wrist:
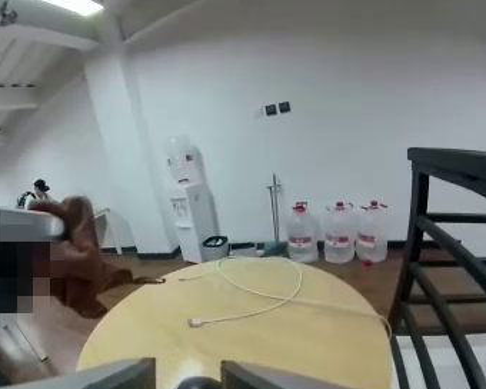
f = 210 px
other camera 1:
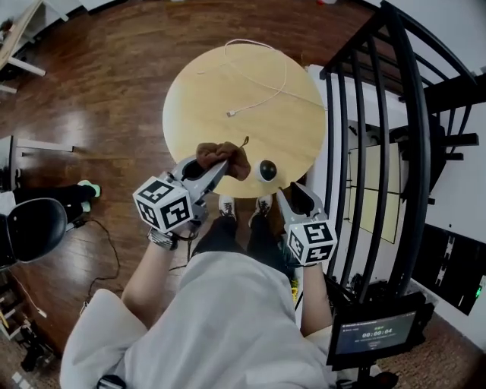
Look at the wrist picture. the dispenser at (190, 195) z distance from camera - 2.0 m.
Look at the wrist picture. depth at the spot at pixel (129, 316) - 0.4 m.
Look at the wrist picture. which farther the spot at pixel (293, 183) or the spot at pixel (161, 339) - The spot at pixel (293, 183).
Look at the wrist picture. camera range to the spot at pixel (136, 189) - 2.2 m.
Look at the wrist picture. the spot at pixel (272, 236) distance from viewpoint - 2.2 m.
